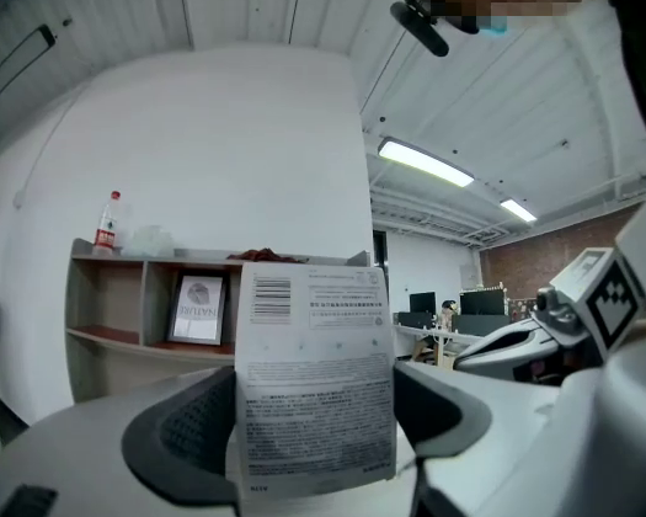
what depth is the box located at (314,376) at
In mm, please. 91 mm.
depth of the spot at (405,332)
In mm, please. 2986 mm.
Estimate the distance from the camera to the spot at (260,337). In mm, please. 94 mm.
